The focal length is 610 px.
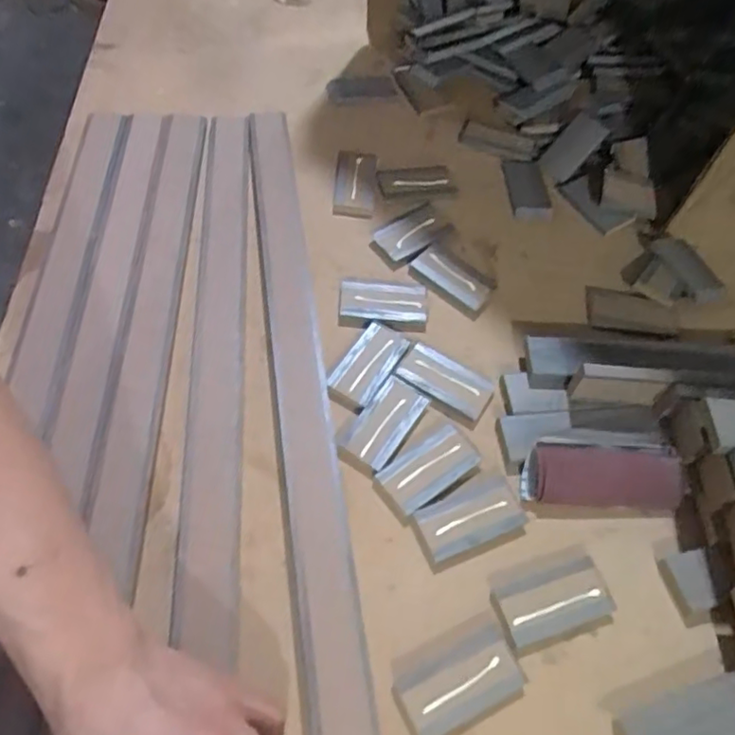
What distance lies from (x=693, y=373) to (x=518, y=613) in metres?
0.241

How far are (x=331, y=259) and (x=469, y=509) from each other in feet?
0.890

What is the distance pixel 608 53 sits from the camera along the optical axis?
2.339ft

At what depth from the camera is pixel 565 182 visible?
64.7 centimetres

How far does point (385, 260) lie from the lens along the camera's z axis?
1.937 feet

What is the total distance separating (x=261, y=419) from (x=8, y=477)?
22.0cm

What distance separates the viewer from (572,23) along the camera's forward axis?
2.405 ft

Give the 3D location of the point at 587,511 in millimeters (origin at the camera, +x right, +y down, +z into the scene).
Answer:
(171, 112, 474)

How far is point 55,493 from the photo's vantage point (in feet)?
1.003

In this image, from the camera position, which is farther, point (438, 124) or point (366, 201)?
point (438, 124)

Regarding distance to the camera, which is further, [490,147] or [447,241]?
[490,147]

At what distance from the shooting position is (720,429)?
43.2cm

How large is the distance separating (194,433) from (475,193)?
0.397m

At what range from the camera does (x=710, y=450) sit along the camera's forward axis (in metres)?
0.448

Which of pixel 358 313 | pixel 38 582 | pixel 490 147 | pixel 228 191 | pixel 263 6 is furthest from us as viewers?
pixel 263 6

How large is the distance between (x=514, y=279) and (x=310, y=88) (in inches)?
14.18

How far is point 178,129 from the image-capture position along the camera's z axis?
663 mm

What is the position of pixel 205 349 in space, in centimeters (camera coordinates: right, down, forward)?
(-13.6, -1.5, 51.2)

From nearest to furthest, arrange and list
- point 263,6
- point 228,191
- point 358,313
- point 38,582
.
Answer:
point 38,582
point 358,313
point 228,191
point 263,6

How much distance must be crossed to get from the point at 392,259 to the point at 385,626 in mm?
329

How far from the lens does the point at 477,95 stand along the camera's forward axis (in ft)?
2.315

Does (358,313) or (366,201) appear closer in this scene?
(358,313)

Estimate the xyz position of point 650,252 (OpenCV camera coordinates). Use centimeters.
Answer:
(28.5, -11.6, 61.7)
